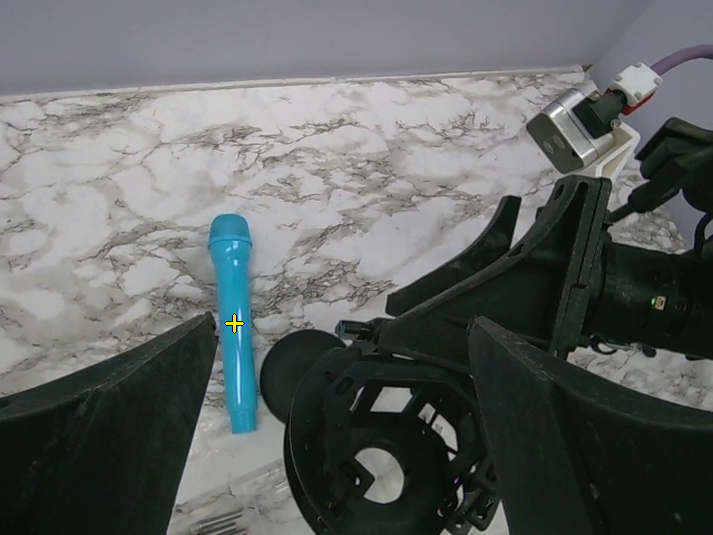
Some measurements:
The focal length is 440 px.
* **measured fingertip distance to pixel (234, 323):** 331 mm
